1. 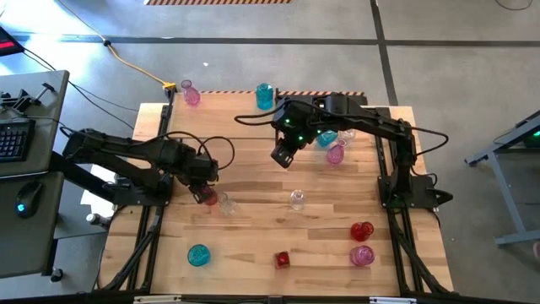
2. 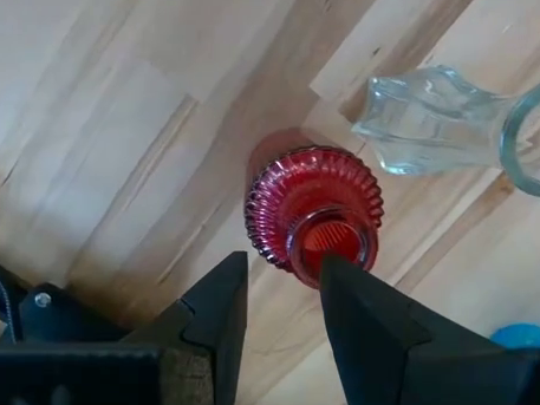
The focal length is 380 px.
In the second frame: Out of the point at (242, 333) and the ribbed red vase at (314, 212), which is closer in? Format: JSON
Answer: {"answer": "point at (242, 333)"}
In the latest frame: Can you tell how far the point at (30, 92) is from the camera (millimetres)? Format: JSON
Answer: {"answer_mm": 227}
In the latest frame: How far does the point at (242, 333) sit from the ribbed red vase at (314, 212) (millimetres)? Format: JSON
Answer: {"answer_mm": 48}
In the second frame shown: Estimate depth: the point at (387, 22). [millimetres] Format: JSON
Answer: {"answer_mm": 225}
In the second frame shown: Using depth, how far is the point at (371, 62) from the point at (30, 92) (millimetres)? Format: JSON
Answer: {"answer_mm": 208}
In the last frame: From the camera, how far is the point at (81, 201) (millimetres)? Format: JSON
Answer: {"answer_mm": 246}
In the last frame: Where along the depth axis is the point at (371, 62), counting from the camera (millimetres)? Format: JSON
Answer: {"answer_mm": 231}
